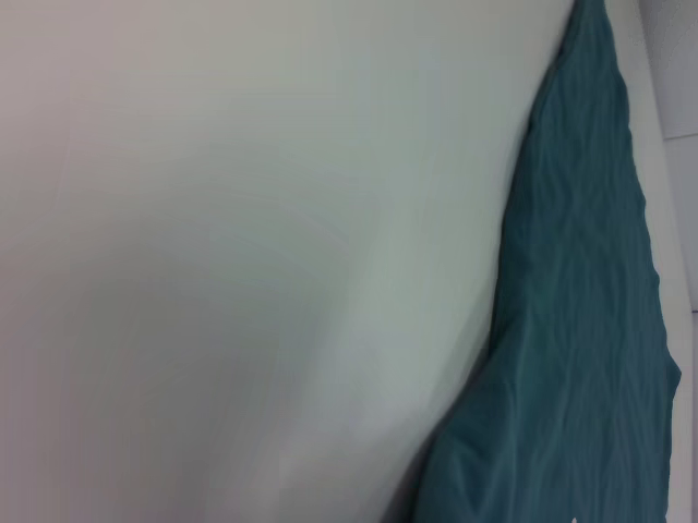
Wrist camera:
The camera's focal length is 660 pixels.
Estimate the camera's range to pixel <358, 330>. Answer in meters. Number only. 0.197
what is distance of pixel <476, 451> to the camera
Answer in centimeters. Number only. 24.1
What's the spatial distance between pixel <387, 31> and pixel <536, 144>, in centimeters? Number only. 16.3
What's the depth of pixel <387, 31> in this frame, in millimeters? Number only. 231
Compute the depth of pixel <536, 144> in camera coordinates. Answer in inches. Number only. 14.4
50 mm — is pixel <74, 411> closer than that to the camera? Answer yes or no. no
